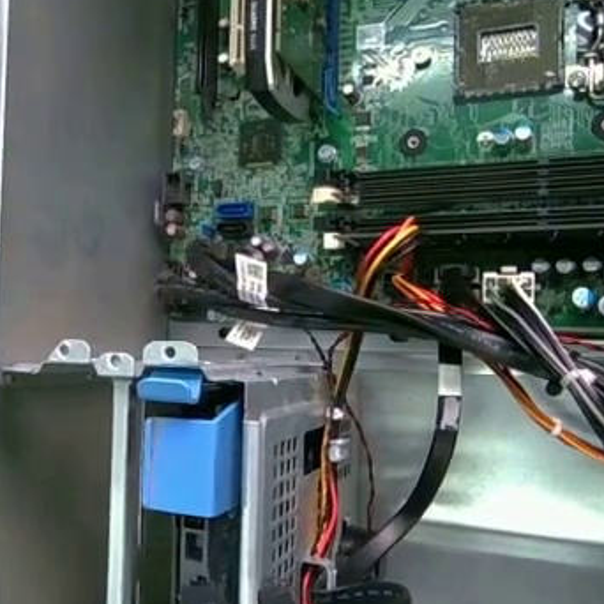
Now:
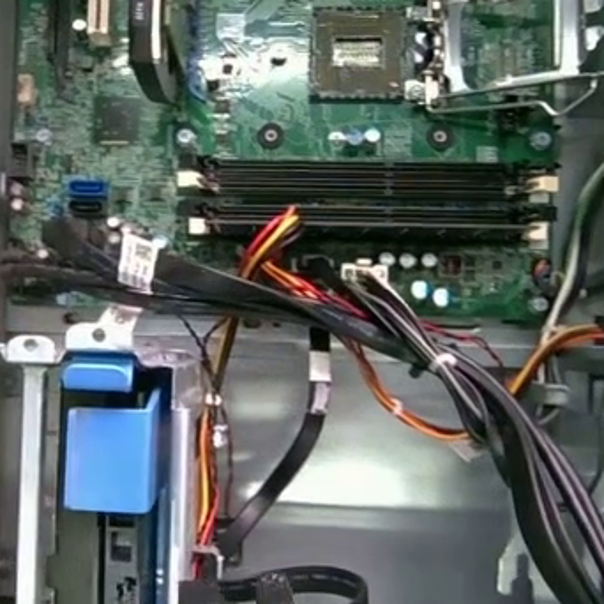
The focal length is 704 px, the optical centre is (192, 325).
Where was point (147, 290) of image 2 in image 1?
[264, 306]
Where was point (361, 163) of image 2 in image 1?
[512, 163]
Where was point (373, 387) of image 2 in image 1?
[524, 404]
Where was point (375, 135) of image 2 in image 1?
[525, 131]
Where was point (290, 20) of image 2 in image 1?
[433, 21]
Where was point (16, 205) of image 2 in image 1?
[171, 230]
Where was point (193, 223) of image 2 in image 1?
[327, 238]
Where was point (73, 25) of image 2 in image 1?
[218, 58]
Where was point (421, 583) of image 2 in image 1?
out of view
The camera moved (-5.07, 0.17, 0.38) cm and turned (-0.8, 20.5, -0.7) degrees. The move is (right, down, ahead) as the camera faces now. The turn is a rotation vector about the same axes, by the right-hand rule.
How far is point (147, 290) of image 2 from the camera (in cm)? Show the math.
Match in image 1: (264, 306)
Lens distortion: small
With the camera's turn undone = (264, 306) rotated by (0.8, -20.5, 0.7) degrees = (8, 295)
Shift in x = 8 - 147 = -139 px
Pixels from centre = 8 - 192 = -184 px
Depth = (focal length * move right - pixels from centre * move ahead) / shift = (704 * (-5.07) - (-184) * 0.38) / (-139) = (-3569.28 - (-69.92)) / (-139) = -3499.36 / (-139) = 25.2 cm
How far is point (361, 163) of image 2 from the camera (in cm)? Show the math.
Match in image 1: (512, 163)
Lens distortion: small
With the camera's turn undone = (512, 163) rotated by (0.8, -20.5, 0.7) degrees = (243, 169)
Shift in x = 243 - 361 = -118 px
Pixels from centre = 243 - 192 = 51 px
Depth = (focal length * move right - pixels from centre * move ahead) / shift = (704 * (-5.07) - 51 * 0.38) / (-118) = (-3569.28 - 19.38) / (-118) = -3588.66 / (-118) = 30.4 cm
